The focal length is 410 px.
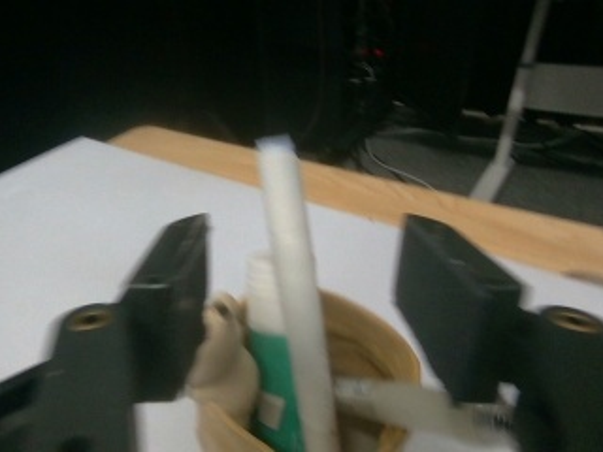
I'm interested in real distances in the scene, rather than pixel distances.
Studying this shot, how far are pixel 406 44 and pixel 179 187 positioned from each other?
166.7 cm

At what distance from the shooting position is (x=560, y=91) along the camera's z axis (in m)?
1.39

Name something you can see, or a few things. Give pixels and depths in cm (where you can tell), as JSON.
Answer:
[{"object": "green-and-white tube", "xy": [268, 375], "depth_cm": 14.2}, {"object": "white stick", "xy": [293, 283]}]

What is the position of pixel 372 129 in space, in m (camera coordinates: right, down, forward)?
(0.313, -0.437, 1.880)

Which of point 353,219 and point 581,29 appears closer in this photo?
point 353,219

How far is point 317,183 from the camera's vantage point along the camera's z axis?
424 mm

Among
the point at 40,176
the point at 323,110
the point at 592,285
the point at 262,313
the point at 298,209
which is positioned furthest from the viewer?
the point at 323,110

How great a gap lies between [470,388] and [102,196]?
38.7 centimetres

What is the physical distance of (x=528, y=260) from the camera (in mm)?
319

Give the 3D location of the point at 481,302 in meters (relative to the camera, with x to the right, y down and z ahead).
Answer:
(0.029, 0.013, 0.070)

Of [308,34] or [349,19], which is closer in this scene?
[308,34]

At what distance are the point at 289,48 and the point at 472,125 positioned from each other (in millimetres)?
983

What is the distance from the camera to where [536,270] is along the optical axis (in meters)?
0.28

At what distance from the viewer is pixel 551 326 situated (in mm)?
68

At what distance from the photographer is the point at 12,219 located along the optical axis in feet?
1.18

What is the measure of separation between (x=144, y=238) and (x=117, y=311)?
0.28 metres

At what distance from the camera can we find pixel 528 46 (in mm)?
1334

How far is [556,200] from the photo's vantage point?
4.746ft
